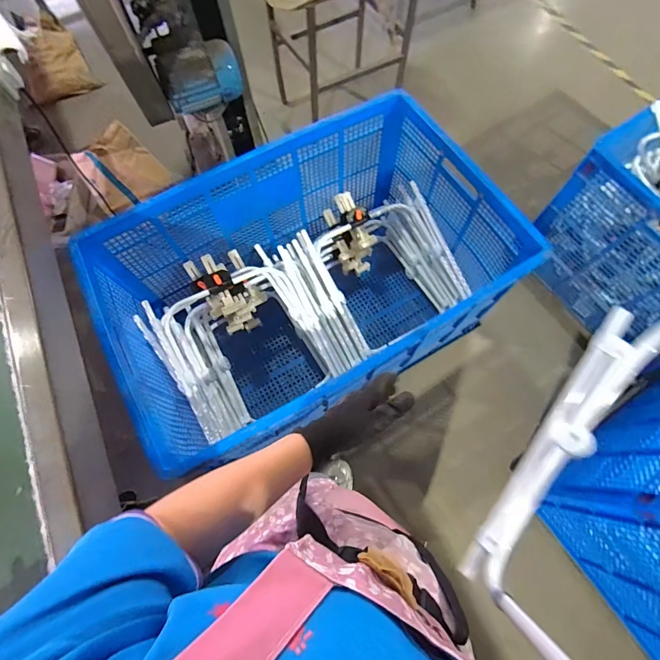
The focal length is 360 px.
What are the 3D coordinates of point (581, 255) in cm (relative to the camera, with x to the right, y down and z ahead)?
(93.1, -27.7, 132.4)

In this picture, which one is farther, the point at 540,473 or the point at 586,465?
the point at 586,465

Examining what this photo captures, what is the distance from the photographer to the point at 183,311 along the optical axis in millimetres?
1229

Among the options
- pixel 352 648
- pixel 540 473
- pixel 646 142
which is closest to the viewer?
pixel 352 648

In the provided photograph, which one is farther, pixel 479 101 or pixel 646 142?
pixel 479 101

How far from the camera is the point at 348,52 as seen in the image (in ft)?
6.763

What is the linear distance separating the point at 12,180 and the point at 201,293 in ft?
1.678

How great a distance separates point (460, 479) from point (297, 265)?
3.180 ft

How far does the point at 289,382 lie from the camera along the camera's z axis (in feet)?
4.595

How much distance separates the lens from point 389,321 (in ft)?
4.866

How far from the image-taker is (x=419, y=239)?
137.3 cm

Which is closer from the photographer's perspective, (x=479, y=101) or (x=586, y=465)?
(x=586, y=465)

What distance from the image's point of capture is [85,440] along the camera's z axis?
577mm

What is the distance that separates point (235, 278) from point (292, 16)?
1399 mm

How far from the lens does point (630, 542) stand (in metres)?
0.884

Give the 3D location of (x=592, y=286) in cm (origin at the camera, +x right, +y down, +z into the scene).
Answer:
(99.0, -16.3, 135.3)

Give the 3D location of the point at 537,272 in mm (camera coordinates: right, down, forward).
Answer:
(874, -240, 1506)

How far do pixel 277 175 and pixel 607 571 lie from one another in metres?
1.514

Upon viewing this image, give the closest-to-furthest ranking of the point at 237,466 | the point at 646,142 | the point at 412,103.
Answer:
the point at 237,466 < the point at 412,103 < the point at 646,142

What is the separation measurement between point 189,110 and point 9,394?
100.4 centimetres

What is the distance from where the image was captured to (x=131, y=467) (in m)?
1.383

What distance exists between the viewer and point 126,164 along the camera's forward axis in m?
1.616

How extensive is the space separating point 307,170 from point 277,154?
0.142 metres
